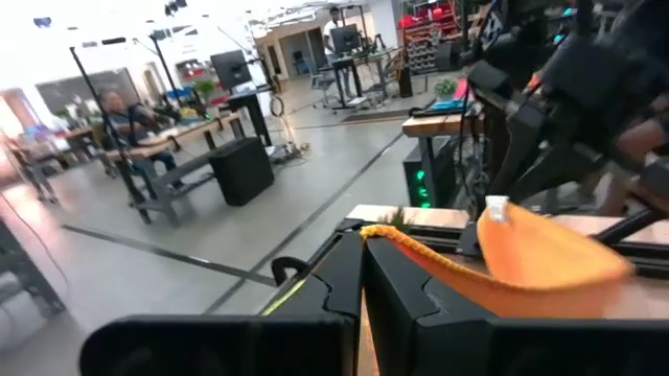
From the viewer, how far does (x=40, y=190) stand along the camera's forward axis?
4.564 metres

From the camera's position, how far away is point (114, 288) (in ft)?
8.848

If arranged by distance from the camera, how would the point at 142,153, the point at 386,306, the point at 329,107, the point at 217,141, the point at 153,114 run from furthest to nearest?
the point at 329,107
the point at 217,141
the point at 153,114
the point at 142,153
the point at 386,306

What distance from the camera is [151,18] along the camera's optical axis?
4.536 m

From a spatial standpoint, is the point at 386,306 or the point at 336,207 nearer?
the point at 386,306

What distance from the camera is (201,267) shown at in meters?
2.723

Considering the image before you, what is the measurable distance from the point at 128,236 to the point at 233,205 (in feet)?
3.785

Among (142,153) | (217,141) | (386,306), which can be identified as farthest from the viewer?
(217,141)

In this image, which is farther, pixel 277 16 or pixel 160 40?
pixel 277 16

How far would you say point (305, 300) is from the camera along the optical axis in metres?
0.063

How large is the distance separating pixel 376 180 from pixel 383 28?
3.755m

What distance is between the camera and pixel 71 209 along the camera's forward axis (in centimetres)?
477.9

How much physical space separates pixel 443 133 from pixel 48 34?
5.006 metres

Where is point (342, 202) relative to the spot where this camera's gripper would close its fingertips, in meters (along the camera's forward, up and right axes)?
(3.132, -0.087, 0.043)

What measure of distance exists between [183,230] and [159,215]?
731 mm

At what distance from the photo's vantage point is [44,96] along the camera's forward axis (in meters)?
4.338

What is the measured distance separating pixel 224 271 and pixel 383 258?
107.39 inches

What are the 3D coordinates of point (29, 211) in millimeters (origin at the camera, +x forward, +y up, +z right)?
(4926, -302, -4516)

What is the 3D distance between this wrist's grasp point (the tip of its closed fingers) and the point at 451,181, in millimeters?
2275

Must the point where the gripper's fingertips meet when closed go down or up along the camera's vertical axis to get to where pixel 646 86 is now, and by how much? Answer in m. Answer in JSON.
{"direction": "up", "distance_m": 0.092}

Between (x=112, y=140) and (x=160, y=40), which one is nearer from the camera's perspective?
(x=112, y=140)

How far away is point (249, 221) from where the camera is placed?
3324 millimetres

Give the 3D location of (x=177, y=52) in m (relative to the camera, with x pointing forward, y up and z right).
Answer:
(4.763, 1.962, -2.262)

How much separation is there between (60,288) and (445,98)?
3.443 metres

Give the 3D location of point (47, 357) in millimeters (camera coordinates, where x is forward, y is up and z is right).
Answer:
(2109, -1050, -1819)

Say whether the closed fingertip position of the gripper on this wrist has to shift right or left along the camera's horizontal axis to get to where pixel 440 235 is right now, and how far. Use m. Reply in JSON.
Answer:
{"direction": "right", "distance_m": 0.234}

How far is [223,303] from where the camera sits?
225.3 centimetres
